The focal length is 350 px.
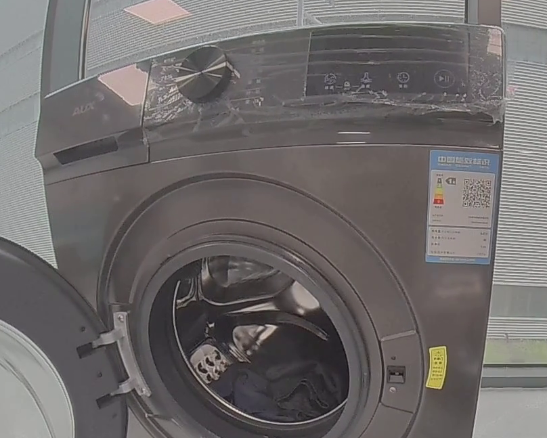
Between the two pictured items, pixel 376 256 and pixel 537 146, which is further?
pixel 537 146

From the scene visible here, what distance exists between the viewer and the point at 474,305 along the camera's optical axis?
31.1 centimetres

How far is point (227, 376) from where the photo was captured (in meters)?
0.61

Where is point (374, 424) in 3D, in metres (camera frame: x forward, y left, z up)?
(0.370, -0.111, -0.249)

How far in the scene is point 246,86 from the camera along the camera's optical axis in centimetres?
37.2

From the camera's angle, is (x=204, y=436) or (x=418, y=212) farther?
(x=204, y=436)

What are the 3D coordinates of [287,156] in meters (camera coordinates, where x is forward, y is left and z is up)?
(0.367, -0.012, 0.063)

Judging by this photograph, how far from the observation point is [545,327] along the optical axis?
36.05 inches

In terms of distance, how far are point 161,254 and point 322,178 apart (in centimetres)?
22.2

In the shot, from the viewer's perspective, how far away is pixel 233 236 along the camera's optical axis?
1.342 ft

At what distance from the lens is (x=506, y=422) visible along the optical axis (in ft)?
2.43

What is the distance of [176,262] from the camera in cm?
44.1

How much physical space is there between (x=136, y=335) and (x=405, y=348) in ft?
1.21

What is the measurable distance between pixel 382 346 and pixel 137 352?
35.0cm

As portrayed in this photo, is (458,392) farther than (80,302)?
No

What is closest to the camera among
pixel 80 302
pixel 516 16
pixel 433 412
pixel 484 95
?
pixel 484 95

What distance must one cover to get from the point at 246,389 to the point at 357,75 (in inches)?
20.59

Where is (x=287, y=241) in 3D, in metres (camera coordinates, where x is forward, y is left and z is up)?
(0.387, -0.014, -0.023)

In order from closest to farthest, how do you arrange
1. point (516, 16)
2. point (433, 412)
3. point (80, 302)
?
point (433, 412), point (80, 302), point (516, 16)

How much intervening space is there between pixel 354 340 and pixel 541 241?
0.92 m

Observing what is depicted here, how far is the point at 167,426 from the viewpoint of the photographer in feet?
1.64

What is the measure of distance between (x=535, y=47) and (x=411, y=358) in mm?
1032

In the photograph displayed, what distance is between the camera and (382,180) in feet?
1.10
